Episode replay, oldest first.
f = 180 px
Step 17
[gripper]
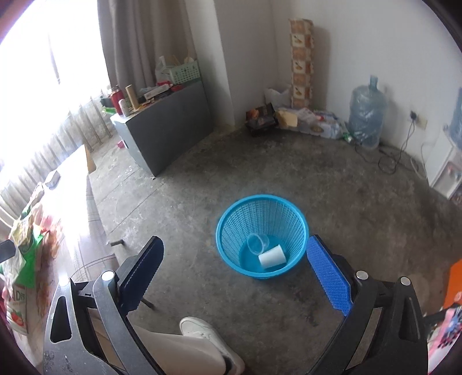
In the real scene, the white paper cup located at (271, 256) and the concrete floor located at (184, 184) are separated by 59.3 centimeters, point to point.
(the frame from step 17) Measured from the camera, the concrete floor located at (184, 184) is 91.2 centimeters away.
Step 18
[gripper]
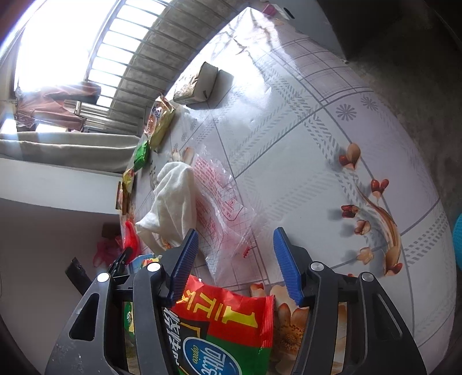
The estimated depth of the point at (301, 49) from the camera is 12.7 centimeters.
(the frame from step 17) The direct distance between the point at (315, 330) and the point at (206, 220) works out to 62.4 centimeters.
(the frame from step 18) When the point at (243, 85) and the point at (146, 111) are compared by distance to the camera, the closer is the point at (243, 85).
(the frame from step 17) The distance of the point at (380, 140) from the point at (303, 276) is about 120.0 centimeters.
